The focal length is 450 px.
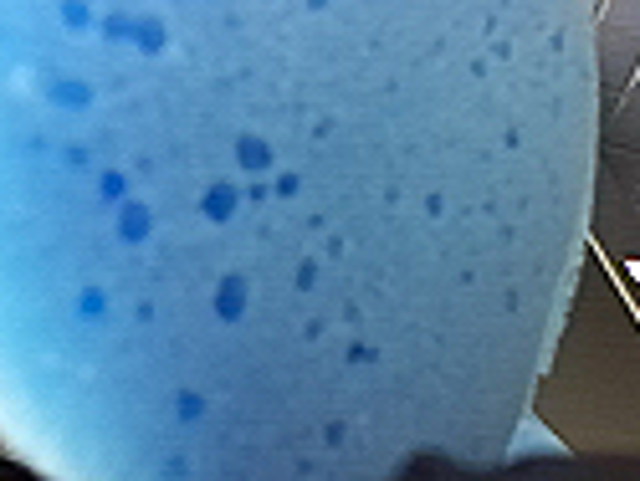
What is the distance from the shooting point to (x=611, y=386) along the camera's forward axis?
0.26 metres

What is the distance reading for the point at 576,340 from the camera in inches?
10.32

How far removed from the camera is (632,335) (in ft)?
0.83

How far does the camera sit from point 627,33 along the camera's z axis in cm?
45.0

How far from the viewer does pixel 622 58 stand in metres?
0.46

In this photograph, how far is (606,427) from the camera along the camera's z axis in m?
0.27

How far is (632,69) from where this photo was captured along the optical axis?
45.9 cm
